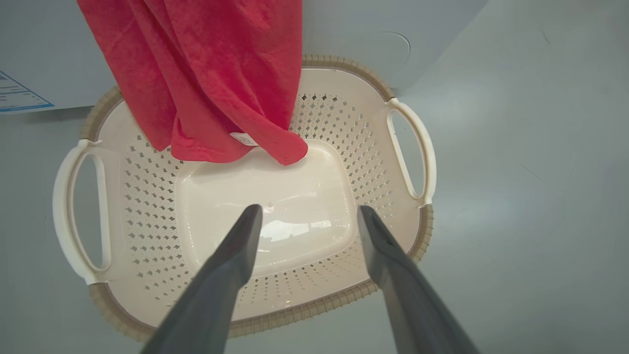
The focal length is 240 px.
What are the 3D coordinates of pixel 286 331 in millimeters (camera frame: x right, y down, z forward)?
(-32, 195, 296)

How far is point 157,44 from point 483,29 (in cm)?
67.2

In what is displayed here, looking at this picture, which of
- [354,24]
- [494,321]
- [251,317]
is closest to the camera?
[251,317]

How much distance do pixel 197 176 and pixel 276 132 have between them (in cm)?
13.7

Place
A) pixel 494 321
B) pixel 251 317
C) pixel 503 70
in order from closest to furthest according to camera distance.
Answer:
pixel 251 317
pixel 494 321
pixel 503 70

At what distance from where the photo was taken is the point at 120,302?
0.558 ft

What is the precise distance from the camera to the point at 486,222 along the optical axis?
391 mm

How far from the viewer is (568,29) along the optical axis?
619 millimetres

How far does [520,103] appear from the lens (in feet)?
1.610

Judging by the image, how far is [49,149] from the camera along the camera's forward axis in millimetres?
307

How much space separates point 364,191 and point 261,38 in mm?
202

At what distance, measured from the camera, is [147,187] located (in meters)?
0.254

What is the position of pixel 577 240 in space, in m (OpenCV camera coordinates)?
(0.483, 0.121, 0.414)

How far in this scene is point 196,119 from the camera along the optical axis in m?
0.230

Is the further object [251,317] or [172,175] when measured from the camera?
[172,175]

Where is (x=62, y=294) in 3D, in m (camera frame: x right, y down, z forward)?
(-0.291, 0.140, 0.264)

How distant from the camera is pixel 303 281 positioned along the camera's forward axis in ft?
0.792

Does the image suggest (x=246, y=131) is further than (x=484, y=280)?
No

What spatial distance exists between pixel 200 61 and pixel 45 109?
267 millimetres

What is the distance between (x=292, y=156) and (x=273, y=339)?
22.6 centimetres

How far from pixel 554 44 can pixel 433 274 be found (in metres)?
0.703

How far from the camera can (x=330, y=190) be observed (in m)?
0.350

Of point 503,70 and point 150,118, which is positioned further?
point 503,70
